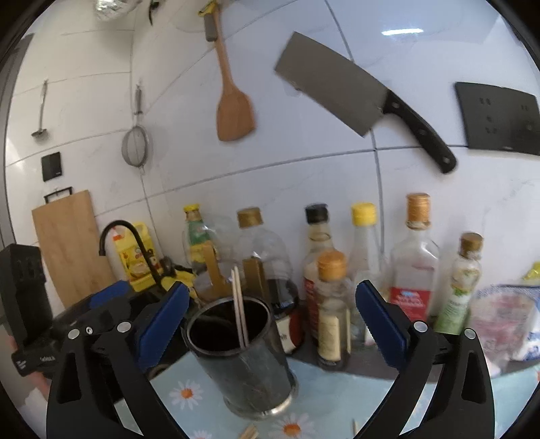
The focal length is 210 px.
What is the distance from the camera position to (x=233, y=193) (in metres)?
0.42

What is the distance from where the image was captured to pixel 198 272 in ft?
1.50

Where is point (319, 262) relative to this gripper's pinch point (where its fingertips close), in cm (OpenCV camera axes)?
(5.5, 0.6, 9.7)

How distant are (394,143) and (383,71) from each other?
0.337ft

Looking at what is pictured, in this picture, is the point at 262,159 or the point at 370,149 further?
the point at 262,159

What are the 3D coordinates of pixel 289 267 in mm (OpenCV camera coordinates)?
(31, 65, 309)

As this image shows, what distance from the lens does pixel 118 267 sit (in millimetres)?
610

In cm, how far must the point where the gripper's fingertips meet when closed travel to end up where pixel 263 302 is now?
12.1

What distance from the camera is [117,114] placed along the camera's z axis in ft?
1.88

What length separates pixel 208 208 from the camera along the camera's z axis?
481 millimetres

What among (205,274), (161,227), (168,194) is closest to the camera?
(205,274)

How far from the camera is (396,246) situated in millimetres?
237

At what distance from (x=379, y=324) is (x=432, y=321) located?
0.29 metres

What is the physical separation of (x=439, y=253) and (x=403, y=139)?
0.540ft

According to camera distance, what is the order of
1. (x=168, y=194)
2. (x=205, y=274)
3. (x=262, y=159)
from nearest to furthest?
(x=262, y=159) < (x=205, y=274) < (x=168, y=194)

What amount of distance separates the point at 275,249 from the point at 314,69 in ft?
0.87

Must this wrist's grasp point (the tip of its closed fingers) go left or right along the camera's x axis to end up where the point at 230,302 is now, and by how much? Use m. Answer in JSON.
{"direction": "left", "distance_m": 0.051}

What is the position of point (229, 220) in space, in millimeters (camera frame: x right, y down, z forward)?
(-87, -9, 448)

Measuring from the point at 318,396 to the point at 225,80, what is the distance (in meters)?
0.56

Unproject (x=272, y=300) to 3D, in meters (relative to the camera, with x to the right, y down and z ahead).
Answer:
(0.005, 0.114, 0.302)

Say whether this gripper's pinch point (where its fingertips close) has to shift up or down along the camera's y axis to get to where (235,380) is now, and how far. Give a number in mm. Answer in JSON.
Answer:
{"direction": "down", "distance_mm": 125}

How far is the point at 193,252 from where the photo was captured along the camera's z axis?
454 millimetres

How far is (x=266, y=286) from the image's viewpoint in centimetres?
28.2

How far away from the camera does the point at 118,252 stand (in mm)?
585

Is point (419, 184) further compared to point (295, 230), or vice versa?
point (295, 230)

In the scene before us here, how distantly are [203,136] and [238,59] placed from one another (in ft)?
0.61

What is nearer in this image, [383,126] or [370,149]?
[383,126]
